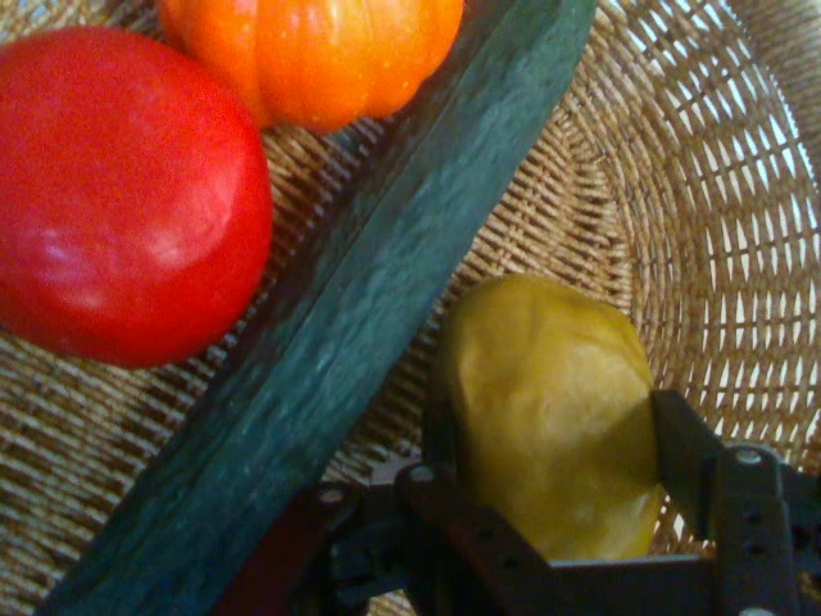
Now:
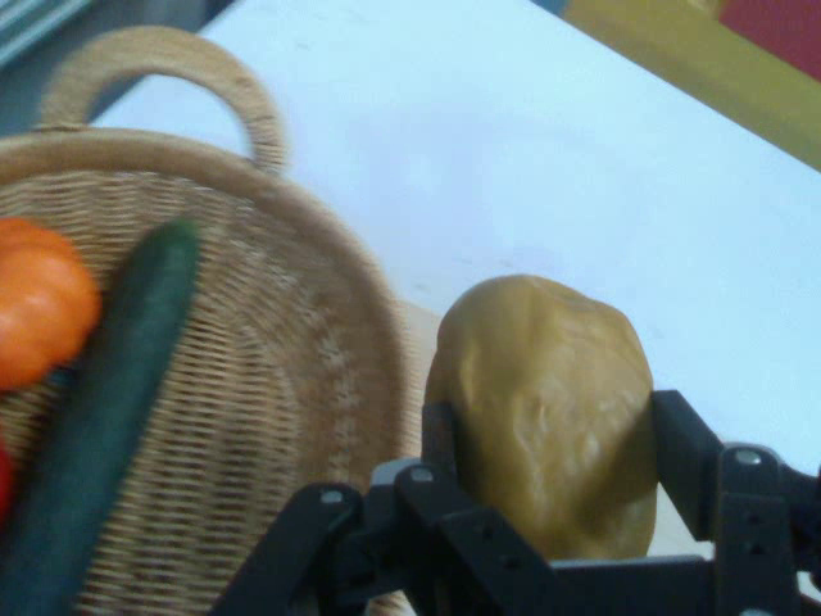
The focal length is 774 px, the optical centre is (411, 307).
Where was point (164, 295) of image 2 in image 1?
[543, 71]
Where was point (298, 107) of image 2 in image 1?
out of view
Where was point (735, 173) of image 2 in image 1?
out of view
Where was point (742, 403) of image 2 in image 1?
out of view
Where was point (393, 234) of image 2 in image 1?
hidden
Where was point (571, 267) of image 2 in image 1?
out of view
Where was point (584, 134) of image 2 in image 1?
out of view
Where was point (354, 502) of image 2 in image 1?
on the gripper
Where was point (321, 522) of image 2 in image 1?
on the gripper
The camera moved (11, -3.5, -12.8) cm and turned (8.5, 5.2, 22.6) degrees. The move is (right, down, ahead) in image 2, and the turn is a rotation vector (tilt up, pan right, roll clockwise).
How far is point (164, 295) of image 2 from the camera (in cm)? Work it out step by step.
Same point in image 1: (543, 71)
Lens distortion: small
With the camera's turn undone = (543, 71) rotated by (-8.5, -5.2, -22.6) degrees = (395, 173)
Shift in x = 395 - 164 = 231 px
Pixels from centre = 395 - 411 = -16 px
Depth = (focal length * move right - pixels from centre * move ahead) / shift = (774 * 11 - (-16) * (-12.8)) / 231 = (8514 - 204.8) / 231 = 8309.2 / 231 = 36.0 cm
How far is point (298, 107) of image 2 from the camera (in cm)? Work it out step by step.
Same point in image 1: out of view, so can't triangulate
Estimated depth: about 50.8 cm
